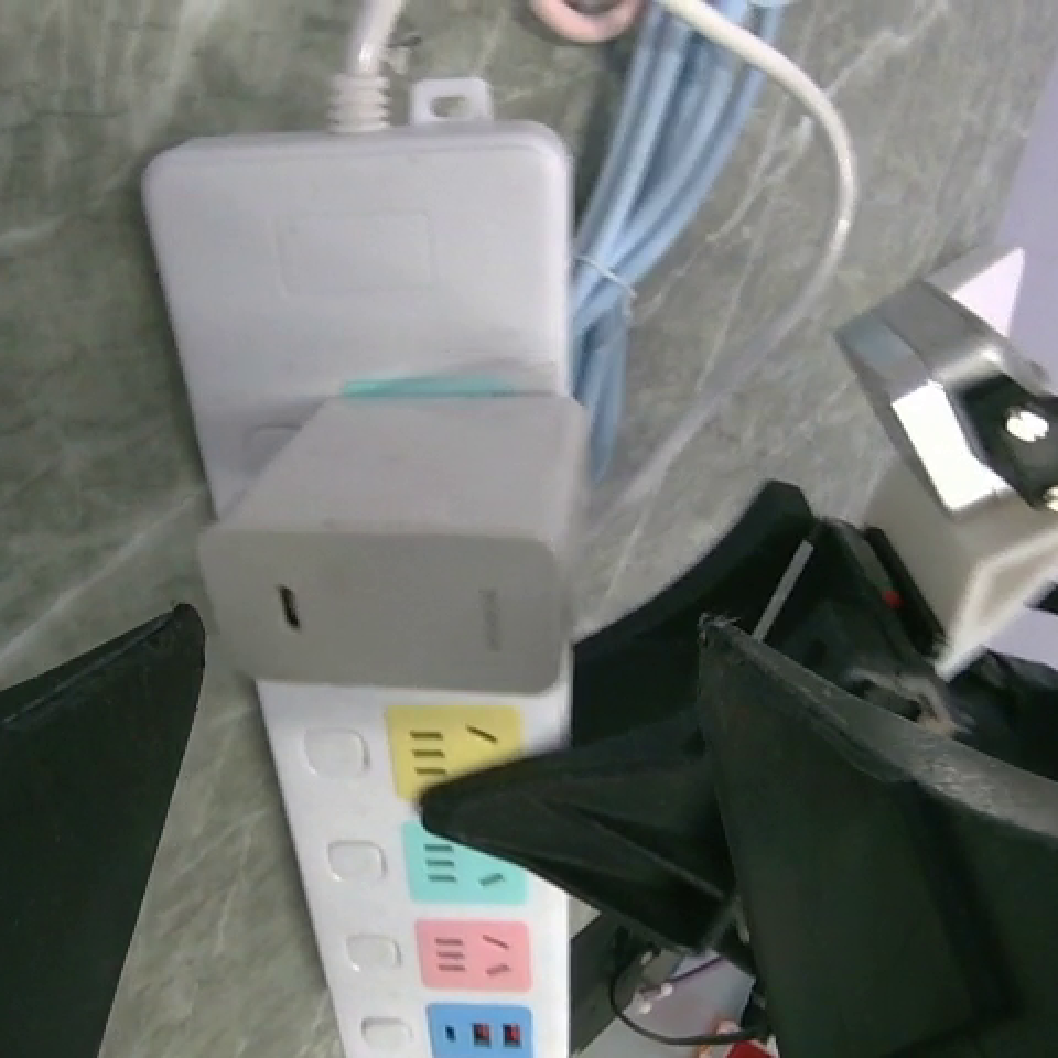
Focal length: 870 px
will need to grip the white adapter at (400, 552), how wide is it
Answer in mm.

Approx. 53 millimeters.

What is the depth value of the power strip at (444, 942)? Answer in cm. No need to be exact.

Approx. 25 centimeters.

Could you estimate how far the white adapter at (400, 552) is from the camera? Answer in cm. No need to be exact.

Approx. 12 centimeters.

